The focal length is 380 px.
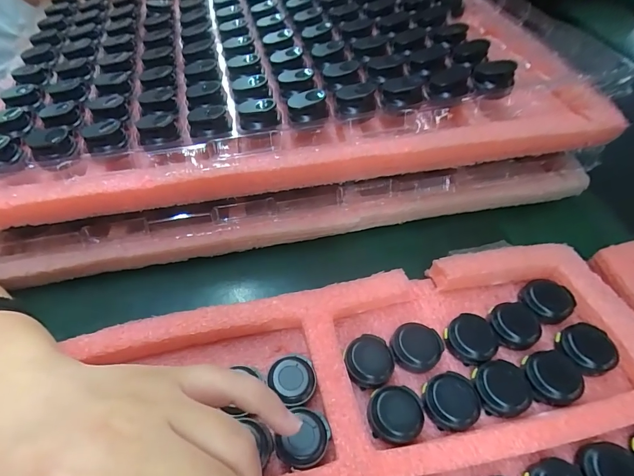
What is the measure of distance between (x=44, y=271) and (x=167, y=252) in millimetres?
92

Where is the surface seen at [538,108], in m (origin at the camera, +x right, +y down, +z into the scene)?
(0.162, -0.096, 0.302)

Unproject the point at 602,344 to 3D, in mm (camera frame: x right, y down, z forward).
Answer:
(169, 64, 246)

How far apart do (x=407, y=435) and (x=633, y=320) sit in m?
0.161

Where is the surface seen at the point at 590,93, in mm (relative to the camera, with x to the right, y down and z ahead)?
(207, -111, 316)

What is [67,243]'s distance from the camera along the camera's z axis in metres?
0.273

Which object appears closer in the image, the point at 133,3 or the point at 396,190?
the point at 396,190

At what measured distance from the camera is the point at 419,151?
0.279 meters

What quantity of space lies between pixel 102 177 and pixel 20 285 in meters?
0.108

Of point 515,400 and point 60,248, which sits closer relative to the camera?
point 515,400

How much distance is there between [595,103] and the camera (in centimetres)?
30.9

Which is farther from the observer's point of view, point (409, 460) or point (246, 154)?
point (246, 154)

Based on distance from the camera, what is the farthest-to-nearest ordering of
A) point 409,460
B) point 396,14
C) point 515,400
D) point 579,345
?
point 396,14
point 579,345
point 515,400
point 409,460

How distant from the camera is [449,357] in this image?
0.814 ft

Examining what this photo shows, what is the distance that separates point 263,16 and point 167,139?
191 mm

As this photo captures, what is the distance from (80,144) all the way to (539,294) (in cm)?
33.1

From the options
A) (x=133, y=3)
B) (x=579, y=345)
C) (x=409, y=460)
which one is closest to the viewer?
(x=409, y=460)

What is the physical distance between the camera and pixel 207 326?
9.28 inches

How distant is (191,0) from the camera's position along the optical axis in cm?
41.0

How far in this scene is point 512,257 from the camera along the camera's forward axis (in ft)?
0.903

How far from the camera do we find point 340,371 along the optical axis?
0.749 ft

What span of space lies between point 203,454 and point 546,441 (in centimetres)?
18.1

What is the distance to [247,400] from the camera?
0.162 m
